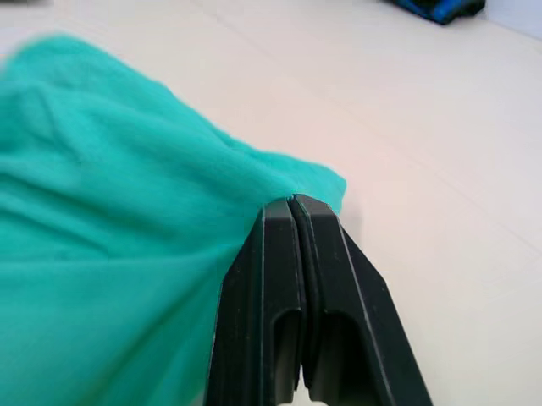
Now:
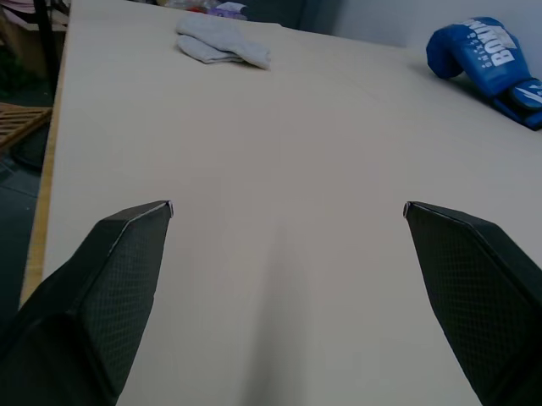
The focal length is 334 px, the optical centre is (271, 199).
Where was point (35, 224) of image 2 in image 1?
out of view
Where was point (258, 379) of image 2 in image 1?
out of view
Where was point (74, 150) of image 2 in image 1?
out of view
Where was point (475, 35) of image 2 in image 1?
out of view
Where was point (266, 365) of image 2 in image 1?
out of view
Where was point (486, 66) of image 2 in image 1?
out of view
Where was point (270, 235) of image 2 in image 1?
out of view
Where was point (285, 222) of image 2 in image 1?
out of view
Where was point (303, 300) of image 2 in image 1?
out of view
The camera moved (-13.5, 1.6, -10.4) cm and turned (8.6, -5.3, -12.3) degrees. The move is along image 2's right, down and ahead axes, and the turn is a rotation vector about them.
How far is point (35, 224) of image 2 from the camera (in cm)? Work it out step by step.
Same point in image 1: out of view, so can't triangulate
Depth by eye ≈ 17.2 cm
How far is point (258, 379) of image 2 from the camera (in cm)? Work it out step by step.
Same point in image 1: out of view, so can't triangulate
Depth by eye ≈ 13.3 cm
